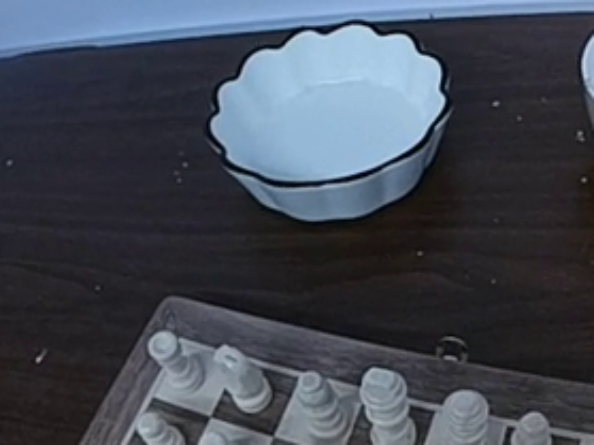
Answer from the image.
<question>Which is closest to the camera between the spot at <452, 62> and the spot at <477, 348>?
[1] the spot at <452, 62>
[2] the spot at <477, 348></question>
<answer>2</answer>
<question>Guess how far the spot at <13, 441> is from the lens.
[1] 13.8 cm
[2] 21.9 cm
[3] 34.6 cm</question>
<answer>3</answer>
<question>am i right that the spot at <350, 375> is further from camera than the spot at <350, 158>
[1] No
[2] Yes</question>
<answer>1</answer>
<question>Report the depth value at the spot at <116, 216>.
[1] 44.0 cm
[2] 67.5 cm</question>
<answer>1</answer>
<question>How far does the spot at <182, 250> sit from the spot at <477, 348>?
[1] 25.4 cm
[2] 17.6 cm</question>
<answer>2</answer>
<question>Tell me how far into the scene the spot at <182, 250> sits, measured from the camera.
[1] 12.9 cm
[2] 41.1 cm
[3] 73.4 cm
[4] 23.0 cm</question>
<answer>2</answer>
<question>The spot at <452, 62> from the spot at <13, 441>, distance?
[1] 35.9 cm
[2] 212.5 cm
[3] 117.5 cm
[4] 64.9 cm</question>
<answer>1</answer>
